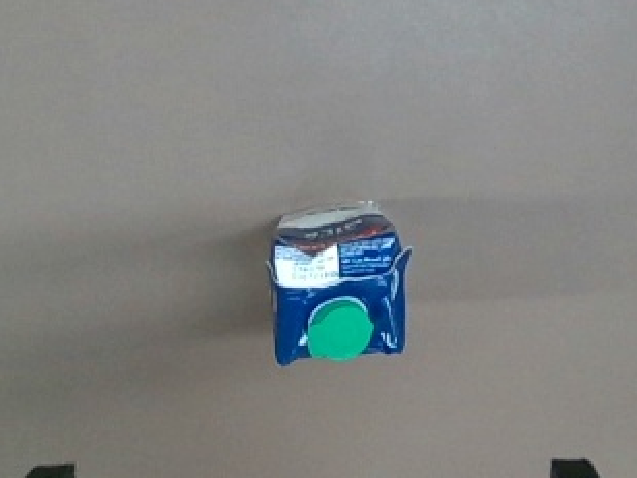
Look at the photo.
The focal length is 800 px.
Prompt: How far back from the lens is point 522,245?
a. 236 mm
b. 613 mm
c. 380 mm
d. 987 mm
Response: b. 613 mm

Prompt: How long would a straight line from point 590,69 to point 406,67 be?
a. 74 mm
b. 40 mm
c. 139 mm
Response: c. 139 mm

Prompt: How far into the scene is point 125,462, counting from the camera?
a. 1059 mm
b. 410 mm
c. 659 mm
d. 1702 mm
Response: c. 659 mm

